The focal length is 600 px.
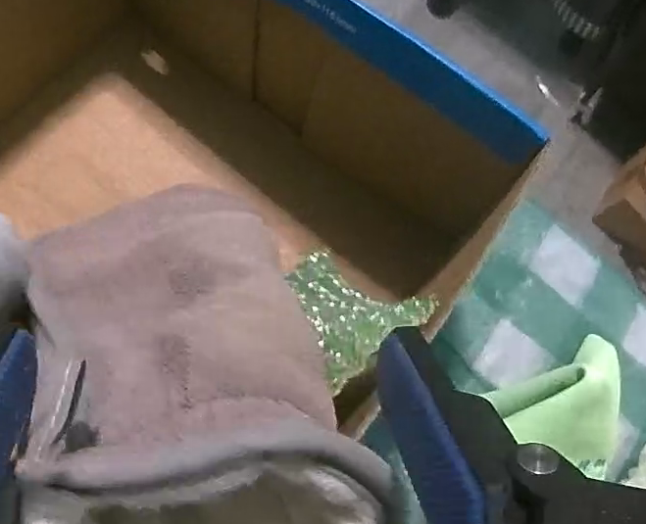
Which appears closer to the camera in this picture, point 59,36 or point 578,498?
point 578,498

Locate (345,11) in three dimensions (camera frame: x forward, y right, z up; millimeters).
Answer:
(204, 10, 89)

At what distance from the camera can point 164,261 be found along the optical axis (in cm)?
20.0

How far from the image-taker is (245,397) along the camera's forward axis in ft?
0.42

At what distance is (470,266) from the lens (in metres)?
0.18

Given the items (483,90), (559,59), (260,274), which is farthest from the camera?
(559,59)

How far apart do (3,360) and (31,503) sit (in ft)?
0.11

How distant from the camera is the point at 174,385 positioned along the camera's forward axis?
0.14m

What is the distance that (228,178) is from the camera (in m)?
0.29

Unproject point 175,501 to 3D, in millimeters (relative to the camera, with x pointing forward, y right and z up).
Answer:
(104, -25, -45)

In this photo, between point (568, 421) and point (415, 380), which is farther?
point (568, 421)

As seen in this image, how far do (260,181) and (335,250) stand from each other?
5.0 cm

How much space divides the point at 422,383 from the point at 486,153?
13.3 cm

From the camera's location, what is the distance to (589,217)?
3.729 feet

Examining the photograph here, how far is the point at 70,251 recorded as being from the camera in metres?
0.23

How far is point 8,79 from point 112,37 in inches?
2.64

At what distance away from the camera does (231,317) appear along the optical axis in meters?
0.15

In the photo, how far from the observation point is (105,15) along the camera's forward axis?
0.953 feet

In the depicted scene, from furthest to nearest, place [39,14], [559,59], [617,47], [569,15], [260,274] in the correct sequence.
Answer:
[559,59], [569,15], [617,47], [39,14], [260,274]

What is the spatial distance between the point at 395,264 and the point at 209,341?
15.8 centimetres

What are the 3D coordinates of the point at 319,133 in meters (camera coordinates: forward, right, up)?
(0.282, -0.001, 0.060)

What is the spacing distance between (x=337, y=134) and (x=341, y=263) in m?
0.06
